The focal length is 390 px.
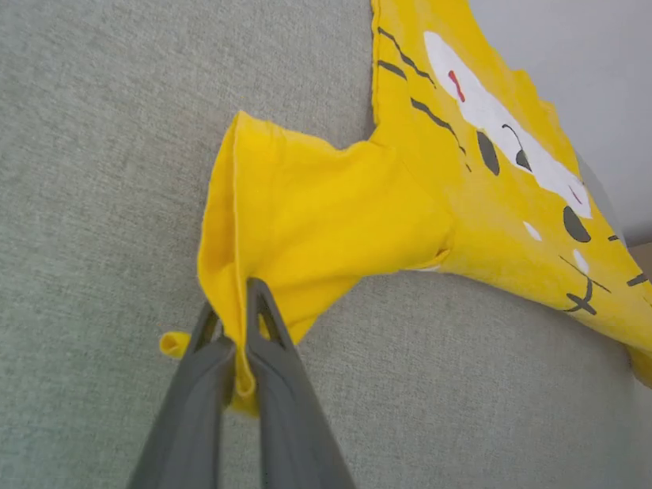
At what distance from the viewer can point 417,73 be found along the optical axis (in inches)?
9.63

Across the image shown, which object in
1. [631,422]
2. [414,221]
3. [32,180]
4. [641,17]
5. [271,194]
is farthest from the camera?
[641,17]

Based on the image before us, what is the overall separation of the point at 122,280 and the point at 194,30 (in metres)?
0.104

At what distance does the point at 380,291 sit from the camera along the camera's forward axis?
0.192 meters

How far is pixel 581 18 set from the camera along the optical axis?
1.912 feet

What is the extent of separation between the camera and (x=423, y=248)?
17.5 cm

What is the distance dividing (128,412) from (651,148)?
98.8 cm

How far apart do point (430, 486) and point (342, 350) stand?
0.310 feet

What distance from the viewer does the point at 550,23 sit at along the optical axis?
1.940ft

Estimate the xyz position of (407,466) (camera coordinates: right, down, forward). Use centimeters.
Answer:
(3.8, 10.6, 19.8)

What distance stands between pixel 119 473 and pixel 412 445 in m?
0.137

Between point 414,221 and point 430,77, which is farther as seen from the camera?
point 430,77

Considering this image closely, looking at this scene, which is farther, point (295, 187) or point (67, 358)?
point (295, 187)

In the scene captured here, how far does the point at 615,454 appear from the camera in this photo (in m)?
0.362

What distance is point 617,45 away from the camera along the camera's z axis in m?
0.620

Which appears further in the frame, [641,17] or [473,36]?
[641,17]

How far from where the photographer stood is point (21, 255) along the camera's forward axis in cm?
9.8

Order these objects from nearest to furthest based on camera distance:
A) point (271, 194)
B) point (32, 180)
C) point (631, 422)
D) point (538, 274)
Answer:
point (32, 180) < point (271, 194) < point (538, 274) < point (631, 422)

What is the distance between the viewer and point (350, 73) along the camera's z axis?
0.690ft

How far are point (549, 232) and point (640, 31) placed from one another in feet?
1.674

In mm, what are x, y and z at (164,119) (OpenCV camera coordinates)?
(-57, -45, 132)

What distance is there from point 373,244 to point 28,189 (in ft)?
0.392

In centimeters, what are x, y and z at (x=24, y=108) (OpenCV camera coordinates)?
(-9.0, -4.1, 10.2)
